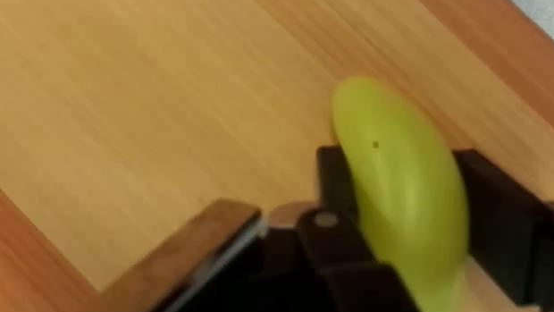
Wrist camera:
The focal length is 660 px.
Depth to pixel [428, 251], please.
14.8 centimeters.
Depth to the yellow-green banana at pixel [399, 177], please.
15.0 centimeters.
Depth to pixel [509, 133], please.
17.7 centimeters.
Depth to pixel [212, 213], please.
12.7 centimeters.
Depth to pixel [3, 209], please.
20.6 centimeters.
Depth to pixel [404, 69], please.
18.0 centimeters.
